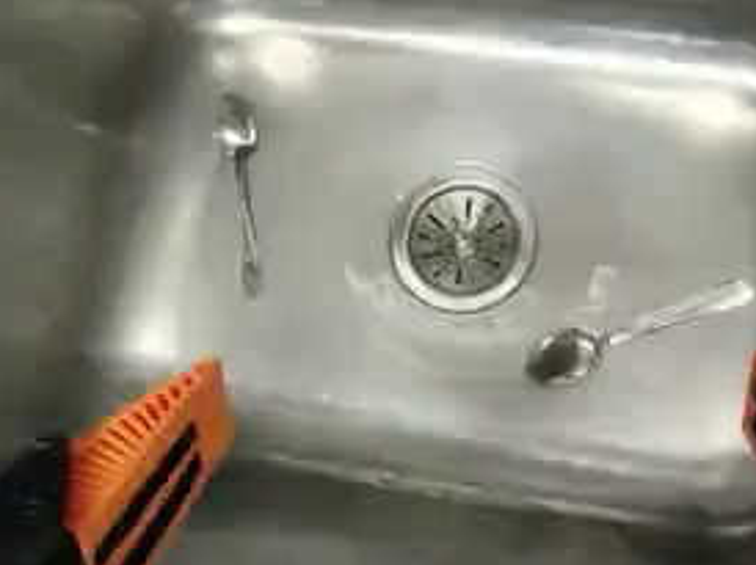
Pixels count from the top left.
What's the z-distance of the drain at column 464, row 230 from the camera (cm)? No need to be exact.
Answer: Somewhere near 49 cm.
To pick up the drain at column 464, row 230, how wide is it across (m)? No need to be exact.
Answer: Around 0.10 m across.
